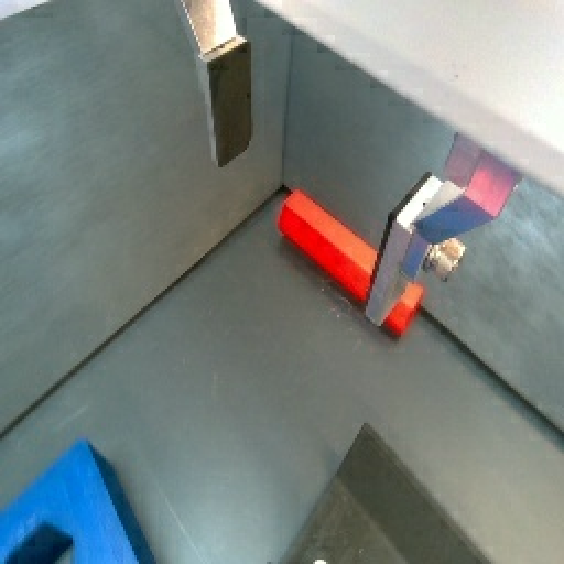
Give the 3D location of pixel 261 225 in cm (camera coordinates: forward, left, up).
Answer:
(39.1, 1.6, 5.0)

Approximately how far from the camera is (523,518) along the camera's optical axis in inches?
10.05

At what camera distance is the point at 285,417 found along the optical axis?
0.955ft

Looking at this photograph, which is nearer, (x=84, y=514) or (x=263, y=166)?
(x=84, y=514)

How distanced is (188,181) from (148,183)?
0.129 ft

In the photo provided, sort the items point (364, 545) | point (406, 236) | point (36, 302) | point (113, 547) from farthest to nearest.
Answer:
point (36, 302), point (364, 545), point (113, 547), point (406, 236)

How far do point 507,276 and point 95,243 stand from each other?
36.3 cm

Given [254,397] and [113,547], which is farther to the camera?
[254,397]

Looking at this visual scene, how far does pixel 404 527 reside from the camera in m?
0.237

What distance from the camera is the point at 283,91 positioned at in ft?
1.321

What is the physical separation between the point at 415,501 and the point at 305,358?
0.124 m

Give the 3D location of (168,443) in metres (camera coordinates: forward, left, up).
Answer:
(0.280, 0.087, -0.098)

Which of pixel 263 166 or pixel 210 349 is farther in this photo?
pixel 263 166

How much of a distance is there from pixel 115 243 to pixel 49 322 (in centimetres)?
7.4

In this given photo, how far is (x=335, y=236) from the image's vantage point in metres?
0.336

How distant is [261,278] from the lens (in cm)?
35.8

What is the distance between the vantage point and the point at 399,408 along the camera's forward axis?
11.59 inches

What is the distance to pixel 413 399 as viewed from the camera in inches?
11.72

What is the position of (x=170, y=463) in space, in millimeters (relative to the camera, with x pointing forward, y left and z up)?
(274, 83, -107)

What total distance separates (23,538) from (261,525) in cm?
15.0

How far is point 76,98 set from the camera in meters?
0.294

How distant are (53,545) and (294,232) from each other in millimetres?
271

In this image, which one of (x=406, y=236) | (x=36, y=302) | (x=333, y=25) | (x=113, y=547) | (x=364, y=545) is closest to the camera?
(x=333, y=25)
